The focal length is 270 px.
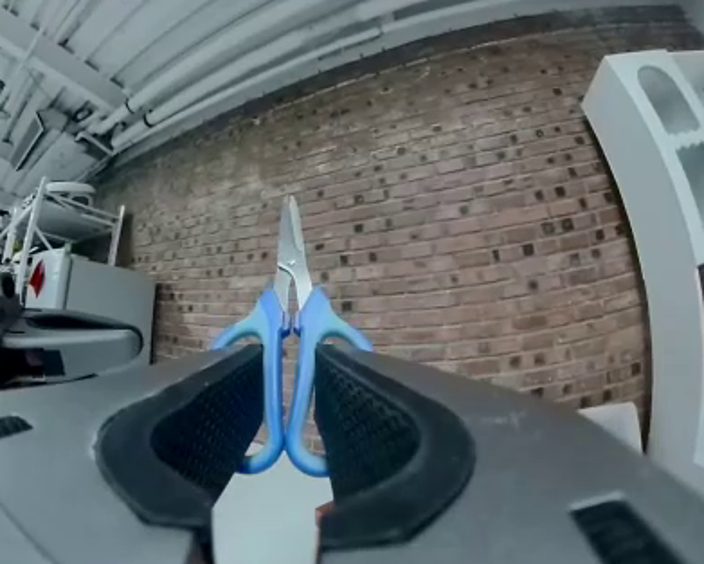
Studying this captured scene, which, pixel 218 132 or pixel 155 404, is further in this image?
pixel 218 132

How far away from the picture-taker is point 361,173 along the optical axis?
108.2cm

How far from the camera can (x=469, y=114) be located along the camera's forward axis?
973mm

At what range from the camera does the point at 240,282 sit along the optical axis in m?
1.200

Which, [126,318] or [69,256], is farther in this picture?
[126,318]

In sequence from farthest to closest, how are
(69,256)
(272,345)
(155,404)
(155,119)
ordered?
1. (155,119)
2. (69,256)
3. (272,345)
4. (155,404)

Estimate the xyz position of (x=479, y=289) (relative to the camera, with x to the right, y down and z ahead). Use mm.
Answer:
(435, 35, 939)

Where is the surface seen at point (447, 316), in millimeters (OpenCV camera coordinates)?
(326, 122, 961)

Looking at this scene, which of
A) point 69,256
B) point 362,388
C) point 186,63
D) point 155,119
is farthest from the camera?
point 155,119

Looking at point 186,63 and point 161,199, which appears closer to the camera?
point 186,63

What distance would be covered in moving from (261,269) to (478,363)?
915mm

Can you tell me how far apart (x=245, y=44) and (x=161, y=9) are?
1.949 ft

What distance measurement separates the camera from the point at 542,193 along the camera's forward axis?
0.891m

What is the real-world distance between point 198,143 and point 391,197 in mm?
1303

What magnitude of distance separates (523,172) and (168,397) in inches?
46.06

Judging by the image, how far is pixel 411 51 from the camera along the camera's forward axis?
1053mm

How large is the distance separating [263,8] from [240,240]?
1.352 m

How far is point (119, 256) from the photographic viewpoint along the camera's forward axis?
152.0 centimetres

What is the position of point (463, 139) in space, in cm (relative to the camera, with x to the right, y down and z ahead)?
(46.6, -53.3, 97.5)

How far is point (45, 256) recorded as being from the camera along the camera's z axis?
0.775 meters

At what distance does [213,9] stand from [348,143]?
46.06 inches

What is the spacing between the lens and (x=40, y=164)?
137.7 centimetres

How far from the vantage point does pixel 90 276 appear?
0.898 meters
